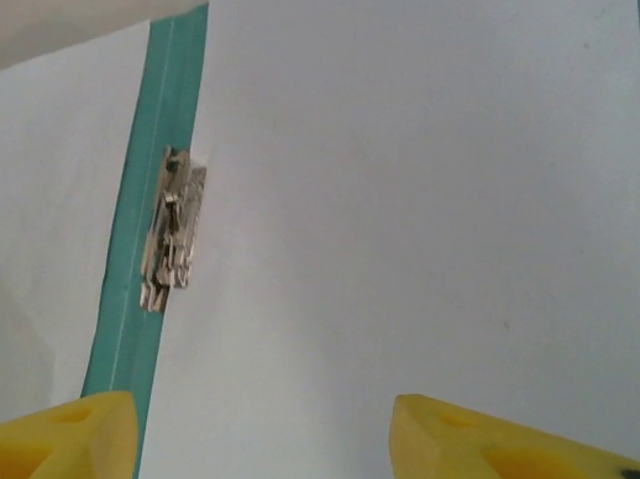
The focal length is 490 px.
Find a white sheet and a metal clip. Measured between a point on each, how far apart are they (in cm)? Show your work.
White sheet: pixel (420, 137), depth ≈ 21.5 cm
Metal clip: pixel (181, 182), depth ≈ 28.4 cm
Difference in the image plane ≈ 11.8 cm
Depth difference = 28.4 − 21.5 = 6.9 cm
Total distance = √(difference in the image plane² + depth difference²) = √(11.8² + 6.9²) = 13.7 cm
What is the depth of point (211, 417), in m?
0.234
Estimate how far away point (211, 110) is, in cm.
28.9
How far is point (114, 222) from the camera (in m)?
0.310
